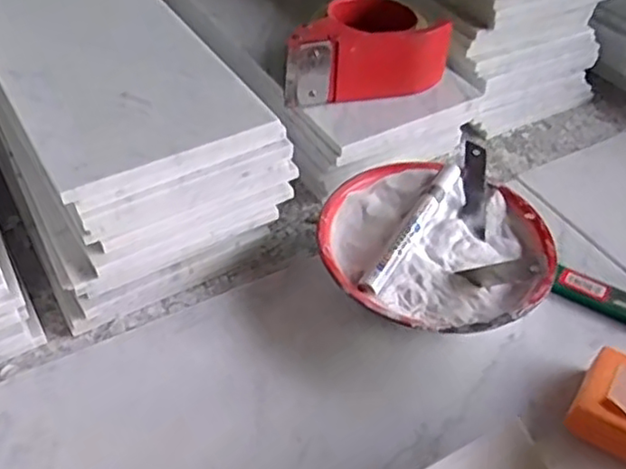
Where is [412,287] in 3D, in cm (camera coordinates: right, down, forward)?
(6.9, 3.7, 46.4)

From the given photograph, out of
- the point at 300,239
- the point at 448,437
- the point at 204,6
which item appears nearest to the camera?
the point at 448,437

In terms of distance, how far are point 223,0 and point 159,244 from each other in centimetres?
36.5

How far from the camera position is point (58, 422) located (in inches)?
16.76

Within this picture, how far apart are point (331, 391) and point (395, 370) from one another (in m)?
0.049

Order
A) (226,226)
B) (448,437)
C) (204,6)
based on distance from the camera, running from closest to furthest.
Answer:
(448,437)
(226,226)
(204,6)

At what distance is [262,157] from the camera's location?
47.2 cm

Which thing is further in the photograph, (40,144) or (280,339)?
(280,339)

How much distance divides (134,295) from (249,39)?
30.2cm

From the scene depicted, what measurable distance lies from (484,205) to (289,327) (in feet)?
0.586

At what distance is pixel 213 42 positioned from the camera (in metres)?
0.664

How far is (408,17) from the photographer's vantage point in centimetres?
59.6

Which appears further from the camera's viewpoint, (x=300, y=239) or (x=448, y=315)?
(x=300, y=239)

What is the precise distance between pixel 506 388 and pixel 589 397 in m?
0.052

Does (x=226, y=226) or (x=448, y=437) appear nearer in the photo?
(x=448, y=437)

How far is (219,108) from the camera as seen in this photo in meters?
0.469

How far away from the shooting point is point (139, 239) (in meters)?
0.444

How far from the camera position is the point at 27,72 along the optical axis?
1.609 ft

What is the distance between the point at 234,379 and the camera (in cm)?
45.5

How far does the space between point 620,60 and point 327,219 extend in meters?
0.427

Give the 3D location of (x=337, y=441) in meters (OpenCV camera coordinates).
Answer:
(0.016, 0.134, 0.433)

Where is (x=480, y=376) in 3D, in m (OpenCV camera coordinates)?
(0.114, 0.096, 0.455)

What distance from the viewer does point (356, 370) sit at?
471 mm
